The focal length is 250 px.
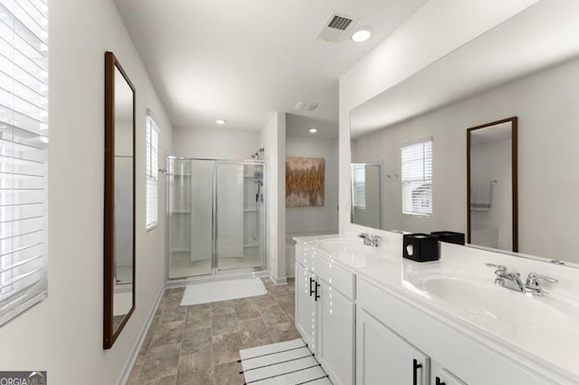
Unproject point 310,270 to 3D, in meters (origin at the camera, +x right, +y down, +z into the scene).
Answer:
(0.18, 0.66, 2.17)

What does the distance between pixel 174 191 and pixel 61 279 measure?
3.09 metres

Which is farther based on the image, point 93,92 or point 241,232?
point 241,232

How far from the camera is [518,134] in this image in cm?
120

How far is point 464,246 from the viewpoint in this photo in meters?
1.46

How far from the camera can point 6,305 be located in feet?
2.43

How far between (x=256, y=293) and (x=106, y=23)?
3153mm

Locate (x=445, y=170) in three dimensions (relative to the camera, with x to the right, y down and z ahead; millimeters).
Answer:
(984, -139, 1602)

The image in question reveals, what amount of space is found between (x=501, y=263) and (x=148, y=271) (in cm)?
287

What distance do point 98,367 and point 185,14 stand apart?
2.19 metres

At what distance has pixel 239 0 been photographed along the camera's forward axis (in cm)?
155

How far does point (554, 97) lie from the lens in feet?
3.49

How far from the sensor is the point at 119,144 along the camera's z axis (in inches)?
65.0

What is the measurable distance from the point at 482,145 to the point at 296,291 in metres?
1.93

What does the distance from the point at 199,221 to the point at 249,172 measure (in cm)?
115

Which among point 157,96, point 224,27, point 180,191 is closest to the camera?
point 224,27

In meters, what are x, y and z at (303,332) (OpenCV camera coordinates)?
(0.12, 1.26, 2.30)

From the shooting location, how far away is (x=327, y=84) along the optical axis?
281cm

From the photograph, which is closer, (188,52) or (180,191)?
(188,52)

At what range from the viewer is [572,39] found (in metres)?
1.01

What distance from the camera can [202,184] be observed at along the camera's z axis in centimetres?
416

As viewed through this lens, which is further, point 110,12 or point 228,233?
point 228,233

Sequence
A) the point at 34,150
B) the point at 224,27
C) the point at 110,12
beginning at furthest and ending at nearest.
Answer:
1. the point at 224,27
2. the point at 110,12
3. the point at 34,150
